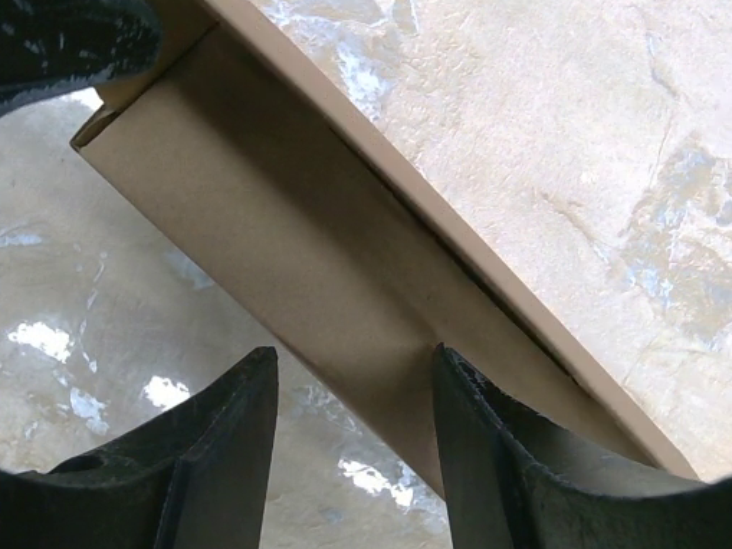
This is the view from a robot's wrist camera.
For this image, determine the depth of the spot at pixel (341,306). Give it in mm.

146 mm.

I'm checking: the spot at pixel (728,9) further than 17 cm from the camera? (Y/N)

Y.

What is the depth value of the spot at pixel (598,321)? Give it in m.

0.259 m.

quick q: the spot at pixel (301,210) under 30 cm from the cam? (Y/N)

Y.

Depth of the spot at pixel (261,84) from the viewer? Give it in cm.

14.1 cm.

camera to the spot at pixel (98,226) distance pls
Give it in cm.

21.6 cm.

